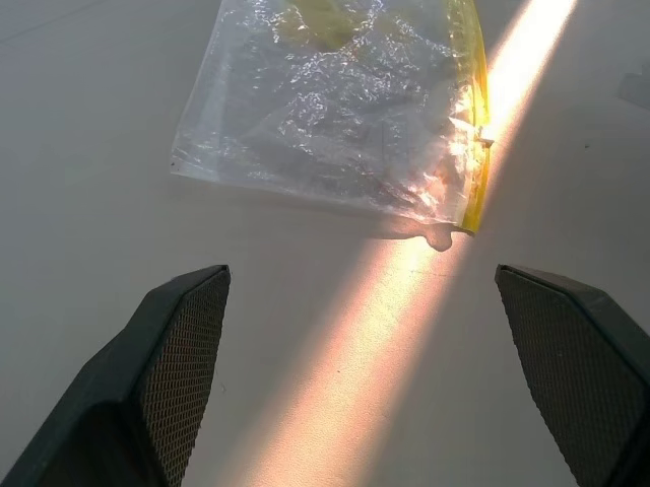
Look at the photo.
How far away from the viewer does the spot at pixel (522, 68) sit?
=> 25.4 centimeters
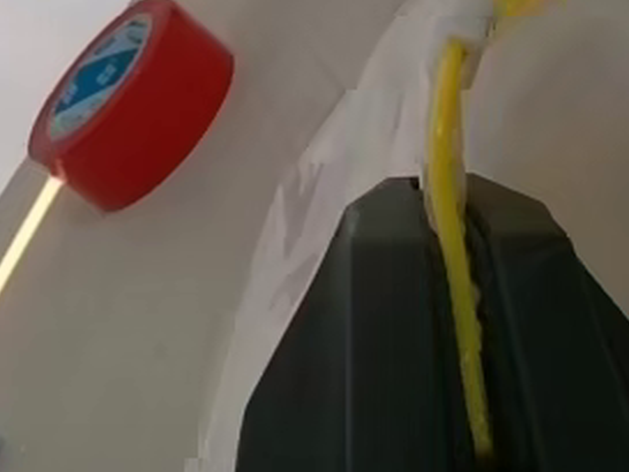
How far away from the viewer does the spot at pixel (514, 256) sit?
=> 7.4 centimeters
